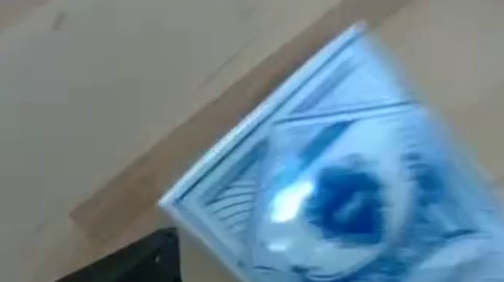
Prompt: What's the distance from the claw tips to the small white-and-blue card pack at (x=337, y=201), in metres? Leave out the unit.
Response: 0.016

